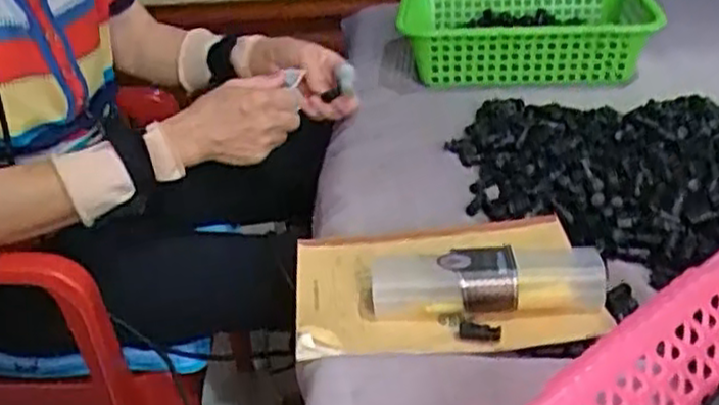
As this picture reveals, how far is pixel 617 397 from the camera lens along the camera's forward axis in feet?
1.22

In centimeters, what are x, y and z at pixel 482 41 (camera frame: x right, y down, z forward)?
(13.6, -17.8, 85.6)

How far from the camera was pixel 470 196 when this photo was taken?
0.69 metres

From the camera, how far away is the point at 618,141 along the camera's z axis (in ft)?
2.29

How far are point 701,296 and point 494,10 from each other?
0.68 m

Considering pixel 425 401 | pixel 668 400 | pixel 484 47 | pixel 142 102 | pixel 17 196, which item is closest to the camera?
pixel 668 400

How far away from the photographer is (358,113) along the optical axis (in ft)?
2.75

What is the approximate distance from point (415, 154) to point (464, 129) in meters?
0.07

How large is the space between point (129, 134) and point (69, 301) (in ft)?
0.56

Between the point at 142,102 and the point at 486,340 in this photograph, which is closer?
the point at 486,340

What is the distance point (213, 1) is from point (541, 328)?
1435mm

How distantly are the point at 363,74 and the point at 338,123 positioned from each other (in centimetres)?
10.2

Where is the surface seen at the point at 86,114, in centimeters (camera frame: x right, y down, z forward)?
(-29.1, -9.4, 79.8)

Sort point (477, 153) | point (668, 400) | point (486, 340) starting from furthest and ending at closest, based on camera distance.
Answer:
point (477, 153), point (486, 340), point (668, 400)

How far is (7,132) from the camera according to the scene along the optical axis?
728 millimetres

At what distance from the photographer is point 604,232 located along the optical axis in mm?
593

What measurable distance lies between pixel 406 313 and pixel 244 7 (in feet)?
4.36

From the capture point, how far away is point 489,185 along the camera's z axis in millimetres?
695

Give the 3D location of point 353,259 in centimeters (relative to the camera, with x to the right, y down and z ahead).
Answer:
(-0.5, 4.5, 59.9)

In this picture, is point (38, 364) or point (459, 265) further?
point (38, 364)

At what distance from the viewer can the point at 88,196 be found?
0.70 meters

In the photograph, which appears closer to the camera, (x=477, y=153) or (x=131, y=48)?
(x=477, y=153)

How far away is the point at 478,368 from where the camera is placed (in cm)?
47.4
